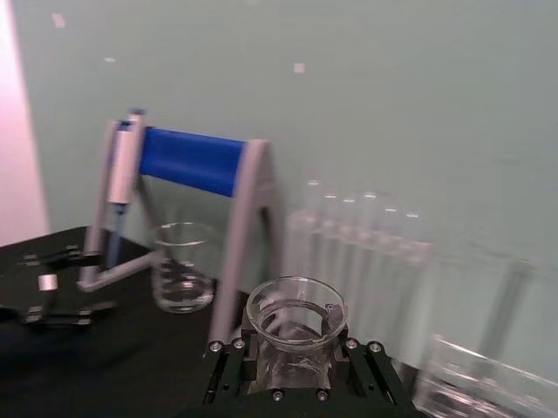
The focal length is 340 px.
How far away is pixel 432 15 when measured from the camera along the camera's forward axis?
1.107ft

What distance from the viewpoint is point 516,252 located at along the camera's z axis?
0.345 meters

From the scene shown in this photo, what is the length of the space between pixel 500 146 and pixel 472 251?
4.45 inches

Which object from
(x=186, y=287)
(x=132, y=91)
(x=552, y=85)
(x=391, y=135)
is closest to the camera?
(x=552, y=85)

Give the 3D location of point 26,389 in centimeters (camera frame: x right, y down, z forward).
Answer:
(-27.1, 19.6, 36.9)

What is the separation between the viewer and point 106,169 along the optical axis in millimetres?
521

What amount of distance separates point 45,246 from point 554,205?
816 millimetres

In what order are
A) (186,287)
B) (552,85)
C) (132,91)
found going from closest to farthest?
1. (552,85)
2. (186,287)
3. (132,91)

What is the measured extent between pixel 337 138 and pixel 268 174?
0.327ft

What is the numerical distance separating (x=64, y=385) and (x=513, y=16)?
58.2 centimetres

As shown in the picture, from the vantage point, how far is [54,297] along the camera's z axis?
0.336 meters

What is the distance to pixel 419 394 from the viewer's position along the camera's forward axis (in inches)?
15.03

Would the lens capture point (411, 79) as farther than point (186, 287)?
No

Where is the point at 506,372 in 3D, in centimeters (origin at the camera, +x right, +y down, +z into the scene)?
(24.7, 17.6, 36.7)

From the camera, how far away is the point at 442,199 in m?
0.374

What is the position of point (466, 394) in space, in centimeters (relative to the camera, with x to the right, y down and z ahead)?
(21.6, 21.0, 38.6)

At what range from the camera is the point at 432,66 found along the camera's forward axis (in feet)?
1.142

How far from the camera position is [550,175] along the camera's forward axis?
0.314 m

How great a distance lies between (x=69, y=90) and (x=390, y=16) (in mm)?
710

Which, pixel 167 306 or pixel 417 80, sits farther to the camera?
pixel 167 306

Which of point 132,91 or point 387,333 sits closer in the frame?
point 387,333

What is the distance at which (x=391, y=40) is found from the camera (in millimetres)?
365

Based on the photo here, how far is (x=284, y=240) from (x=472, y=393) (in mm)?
287
